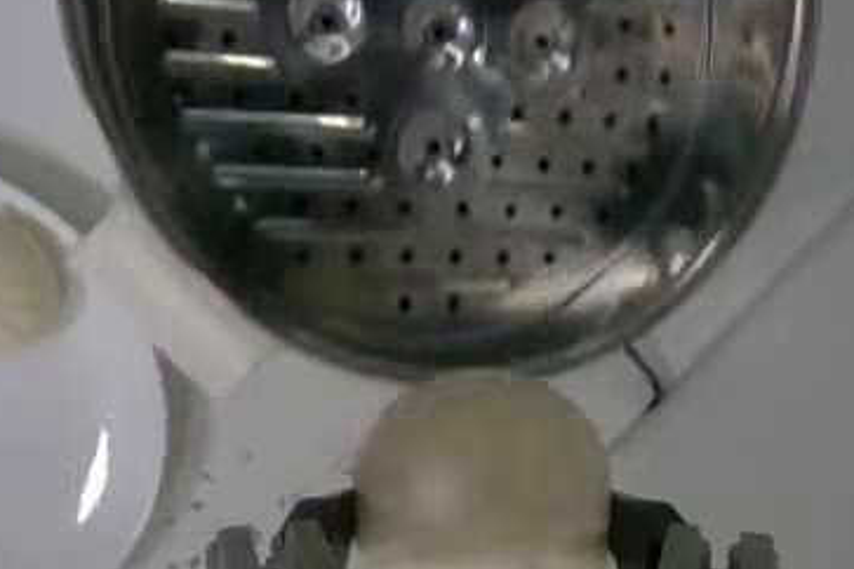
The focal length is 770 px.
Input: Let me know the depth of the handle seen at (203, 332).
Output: ~354 mm
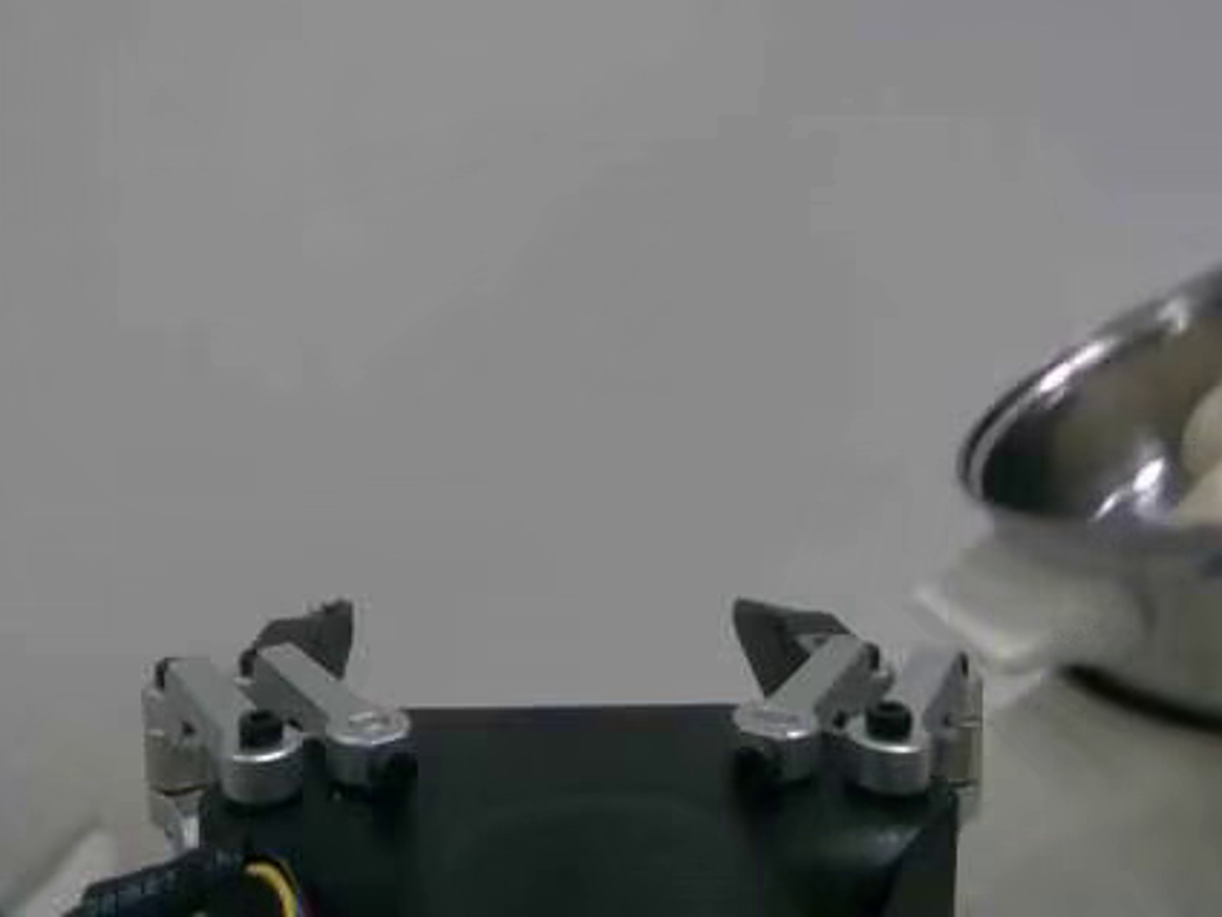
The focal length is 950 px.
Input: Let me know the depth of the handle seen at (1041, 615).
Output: ~311 mm
